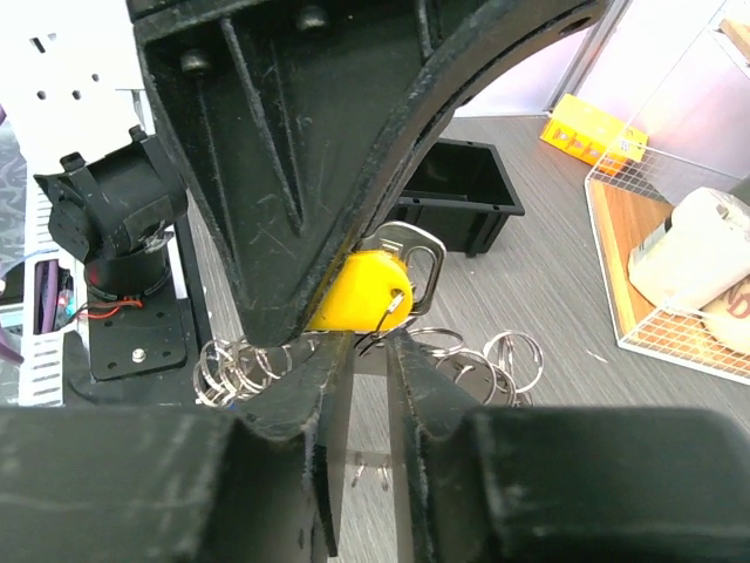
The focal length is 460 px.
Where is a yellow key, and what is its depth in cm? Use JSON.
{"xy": [370, 280], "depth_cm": 12.0}
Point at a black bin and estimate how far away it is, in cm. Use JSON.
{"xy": [462, 175], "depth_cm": 57.5}
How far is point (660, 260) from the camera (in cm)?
51.3
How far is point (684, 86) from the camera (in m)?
0.691
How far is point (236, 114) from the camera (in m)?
0.109
